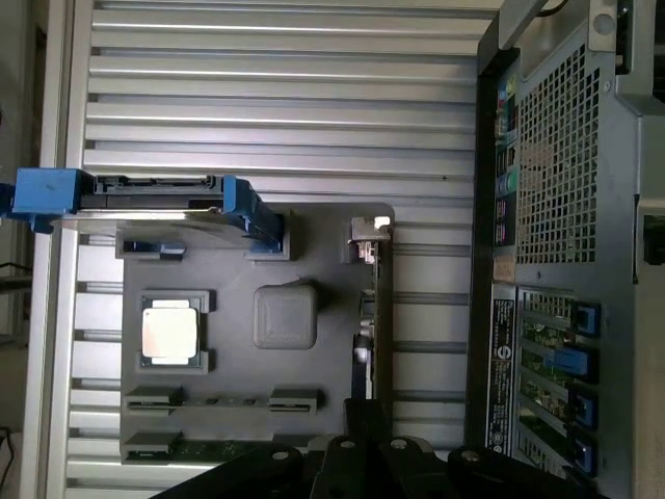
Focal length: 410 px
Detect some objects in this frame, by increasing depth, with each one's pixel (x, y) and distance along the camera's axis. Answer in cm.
metal bracket part: [636, 86]; 18.0 cm
metal bracket part: [603, 14]; 18.2 cm
gray parts tray: [259, 386]; 32.4 cm

